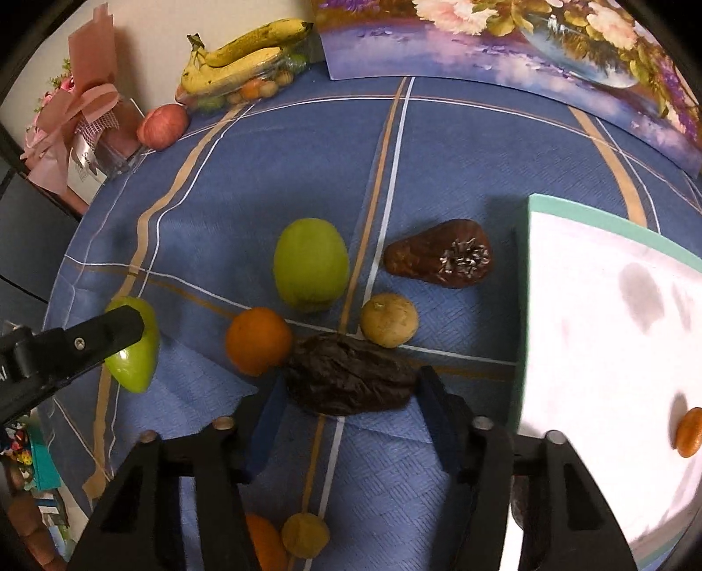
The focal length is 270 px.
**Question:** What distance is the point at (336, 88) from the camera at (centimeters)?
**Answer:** The camera is 23.1 cm from the point at (336, 88).

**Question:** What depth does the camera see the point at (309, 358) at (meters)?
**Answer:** I'd estimate 0.102 m.

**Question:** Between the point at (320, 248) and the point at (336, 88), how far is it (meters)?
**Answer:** About 0.239 m.

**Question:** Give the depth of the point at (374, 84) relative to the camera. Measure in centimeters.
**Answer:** The point at (374, 84) sits about 22.0 cm away.

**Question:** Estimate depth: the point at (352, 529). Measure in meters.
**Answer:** It's roughly 0.101 m from the lens.

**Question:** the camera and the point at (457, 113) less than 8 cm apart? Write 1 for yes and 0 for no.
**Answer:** 0

